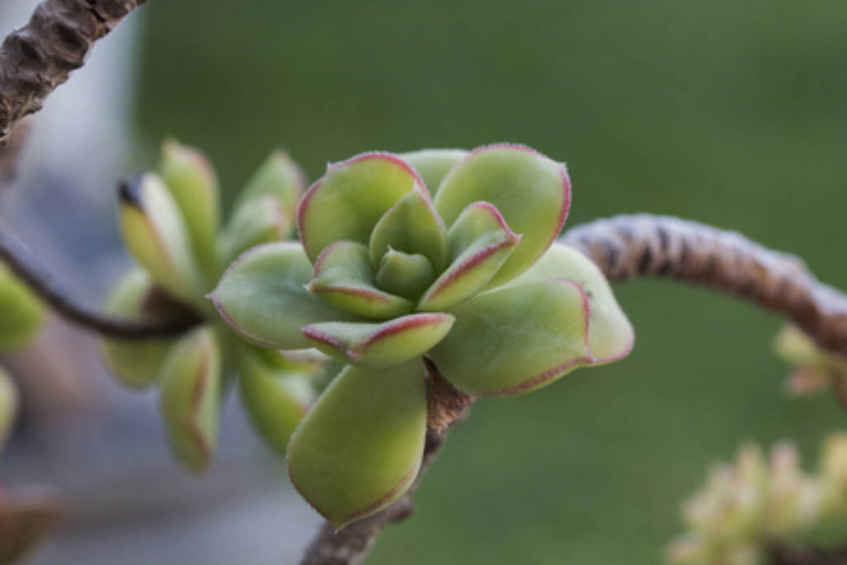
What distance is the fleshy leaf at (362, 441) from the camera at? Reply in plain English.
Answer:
The distance between the lens and the fleshy leaf at (362, 441) is 9.5 inches.
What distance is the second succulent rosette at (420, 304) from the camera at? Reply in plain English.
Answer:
The distance between the lens and the second succulent rosette at (420, 304) is 9.4 inches.
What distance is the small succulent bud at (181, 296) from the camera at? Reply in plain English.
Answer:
The distance between the lens and the small succulent bud at (181, 296) is 13.9 inches.
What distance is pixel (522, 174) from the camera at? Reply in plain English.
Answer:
The distance between the lens and pixel (522, 174) is 9.6 inches.
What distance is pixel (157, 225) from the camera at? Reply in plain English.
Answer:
The distance between the lens and pixel (157, 225) is 13.4 inches.
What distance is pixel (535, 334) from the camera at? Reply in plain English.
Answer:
The distance between the lens and pixel (535, 334) is 9.2 inches.
